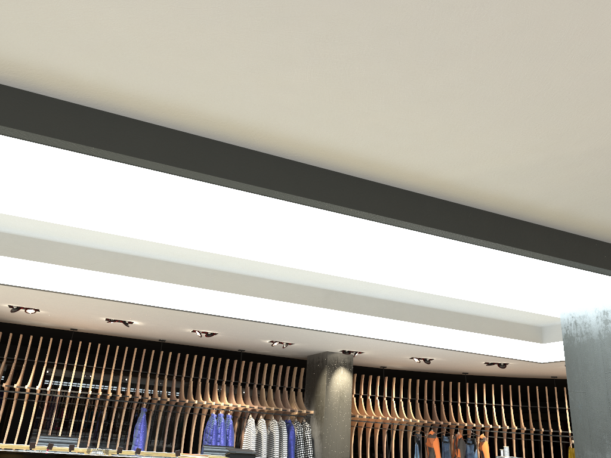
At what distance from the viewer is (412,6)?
6.99 feet

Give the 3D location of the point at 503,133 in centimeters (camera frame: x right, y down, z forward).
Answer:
(111, -48, 295)

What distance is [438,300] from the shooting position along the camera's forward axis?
6584 mm

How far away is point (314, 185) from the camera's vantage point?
3.43 metres

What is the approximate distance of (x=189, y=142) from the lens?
10.4ft

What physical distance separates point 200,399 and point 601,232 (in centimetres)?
898

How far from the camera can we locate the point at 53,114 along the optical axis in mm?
2907

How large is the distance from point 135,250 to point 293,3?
3.95m

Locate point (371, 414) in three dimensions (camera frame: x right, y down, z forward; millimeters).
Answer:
(1556, 4601, 12487)

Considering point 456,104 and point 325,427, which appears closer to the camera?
point 456,104

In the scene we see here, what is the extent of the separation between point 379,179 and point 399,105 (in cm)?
88

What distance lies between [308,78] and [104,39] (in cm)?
97

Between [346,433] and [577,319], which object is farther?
[346,433]

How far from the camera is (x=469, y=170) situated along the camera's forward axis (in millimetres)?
3387

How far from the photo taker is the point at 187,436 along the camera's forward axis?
17361 millimetres

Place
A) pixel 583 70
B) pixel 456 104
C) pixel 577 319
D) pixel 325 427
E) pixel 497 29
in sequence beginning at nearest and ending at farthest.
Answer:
1. pixel 497 29
2. pixel 583 70
3. pixel 456 104
4. pixel 577 319
5. pixel 325 427

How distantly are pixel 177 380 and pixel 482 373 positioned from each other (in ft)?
32.7

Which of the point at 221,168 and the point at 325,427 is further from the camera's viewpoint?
the point at 325,427

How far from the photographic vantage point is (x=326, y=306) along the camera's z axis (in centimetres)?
637

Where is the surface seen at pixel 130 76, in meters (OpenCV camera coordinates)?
(-0.89, -0.73, 2.70)

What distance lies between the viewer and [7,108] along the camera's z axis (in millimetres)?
2819

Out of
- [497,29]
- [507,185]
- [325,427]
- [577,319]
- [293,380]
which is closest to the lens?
[497,29]

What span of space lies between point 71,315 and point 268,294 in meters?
5.12
